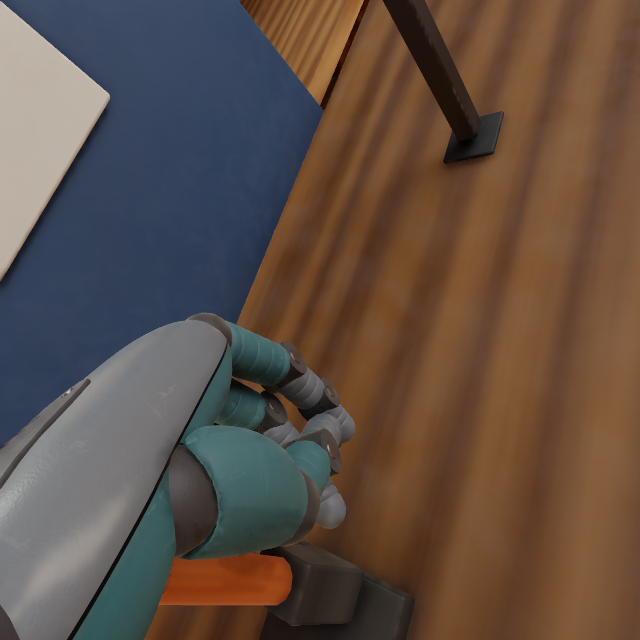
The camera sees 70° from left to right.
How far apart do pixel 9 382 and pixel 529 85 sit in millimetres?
519

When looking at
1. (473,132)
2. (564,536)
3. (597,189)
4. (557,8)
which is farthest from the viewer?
(557,8)

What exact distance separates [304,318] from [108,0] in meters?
0.415

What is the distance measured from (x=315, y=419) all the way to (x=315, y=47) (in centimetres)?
94.8

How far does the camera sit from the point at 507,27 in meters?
0.386

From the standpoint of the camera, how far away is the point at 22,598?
6.1 centimetres

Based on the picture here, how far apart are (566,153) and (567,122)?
0.027 m

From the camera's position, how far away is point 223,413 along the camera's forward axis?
0.164 m

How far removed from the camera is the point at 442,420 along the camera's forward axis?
26.7cm

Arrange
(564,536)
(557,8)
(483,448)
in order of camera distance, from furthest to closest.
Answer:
(557,8)
(483,448)
(564,536)

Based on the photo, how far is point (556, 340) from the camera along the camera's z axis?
24.8cm

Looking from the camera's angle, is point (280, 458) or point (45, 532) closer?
point (45, 532)

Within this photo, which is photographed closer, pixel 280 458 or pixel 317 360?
pixel 280 458

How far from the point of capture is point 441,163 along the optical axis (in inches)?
14.22

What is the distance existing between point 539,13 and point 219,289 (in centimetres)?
44.5

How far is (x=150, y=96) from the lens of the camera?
20.66 inches

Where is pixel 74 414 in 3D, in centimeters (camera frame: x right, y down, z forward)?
(-4.9, 1.9, 9.1)

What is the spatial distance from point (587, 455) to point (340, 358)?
16.7 centimetres

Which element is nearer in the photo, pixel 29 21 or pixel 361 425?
pixel 361 425

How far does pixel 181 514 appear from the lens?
0.288ft

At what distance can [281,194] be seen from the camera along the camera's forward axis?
68.4 cm

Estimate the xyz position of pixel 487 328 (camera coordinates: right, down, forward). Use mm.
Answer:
(101, 5, 276)

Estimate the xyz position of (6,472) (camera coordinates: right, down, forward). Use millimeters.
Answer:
(-53, 26, 78)
